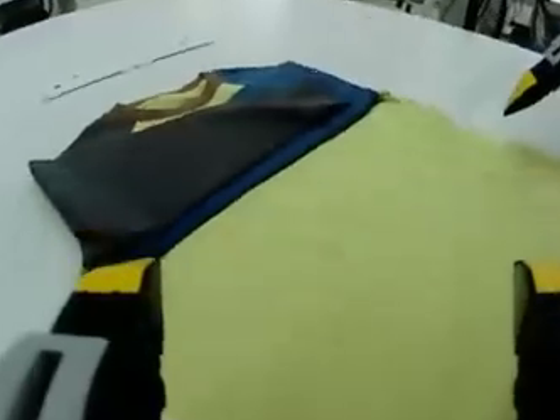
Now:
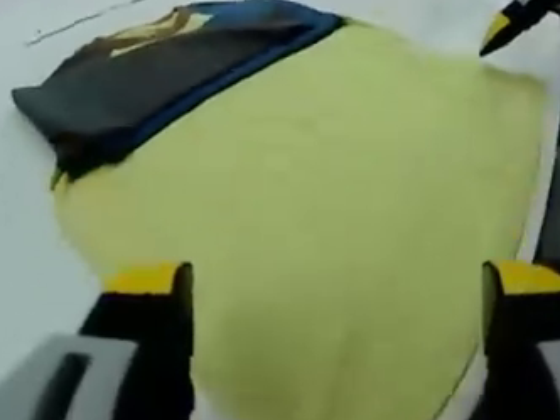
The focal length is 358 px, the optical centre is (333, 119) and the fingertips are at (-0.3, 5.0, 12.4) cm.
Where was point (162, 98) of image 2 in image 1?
[190, 195]
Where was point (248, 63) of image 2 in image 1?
[283, 151]
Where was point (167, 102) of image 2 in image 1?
[196, 199]
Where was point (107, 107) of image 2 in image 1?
[131, 199]
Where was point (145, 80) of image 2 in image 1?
[172, 168]
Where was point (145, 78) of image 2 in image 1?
[172, 165]
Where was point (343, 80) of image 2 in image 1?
[383, 173]
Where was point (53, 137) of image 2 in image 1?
[77, 231]
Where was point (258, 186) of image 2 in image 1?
[298, 305]
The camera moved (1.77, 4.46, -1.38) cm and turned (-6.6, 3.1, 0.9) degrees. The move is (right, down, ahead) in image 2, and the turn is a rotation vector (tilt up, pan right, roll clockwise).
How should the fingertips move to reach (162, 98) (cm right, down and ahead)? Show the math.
In image 1: (190, 195)
Lens distortion: too large to triangulate
Estimated depth ~ 25.5 cm
Right of the camera ~ -13.2 cm
Down from the camera ~ -1.6 cm
From the fingertips = (right, down, depth) - fingertips = (-13.2, -1.6, 25.5) - (-0.3, 5.0, 12.4) = (-12.9, -6.6, 13.1) cm
Would closing now pinch that exact spot? no
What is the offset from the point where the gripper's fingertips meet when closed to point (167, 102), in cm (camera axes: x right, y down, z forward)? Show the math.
In image 1: (196, 199)
Lens distortion: too large to triangulate
Estimated depth ~ 25.4 cm
Right of the camera ~ -12.7 cm
Down from the camera ~ -1.3 cm
From the fingertips = (right, down, depth) - fingertips = (-12.7, -1.3, 25.4) - (-0.3, 5.0, 12.4) = (-12.4, -6.3, 13.0) cm
Would closing now pinch that exact spot? no
